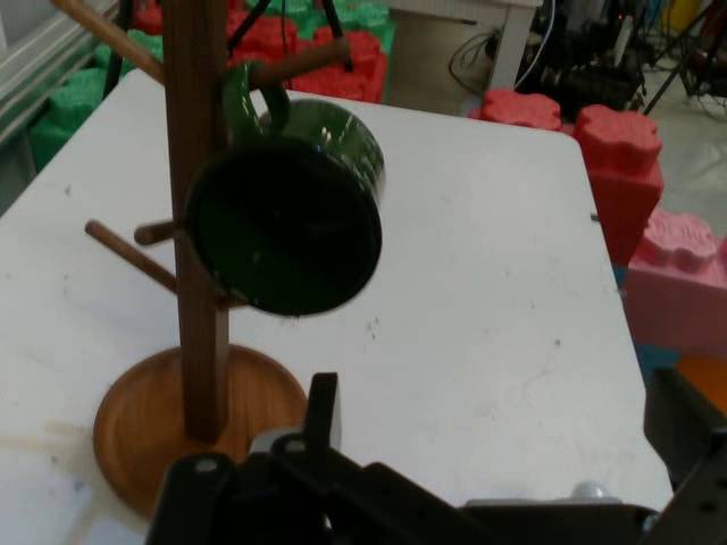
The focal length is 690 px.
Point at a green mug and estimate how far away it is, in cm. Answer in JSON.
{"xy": [284, 224], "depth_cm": 37.5}
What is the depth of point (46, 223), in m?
0.663
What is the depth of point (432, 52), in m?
2.603
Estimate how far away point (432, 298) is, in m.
0.638
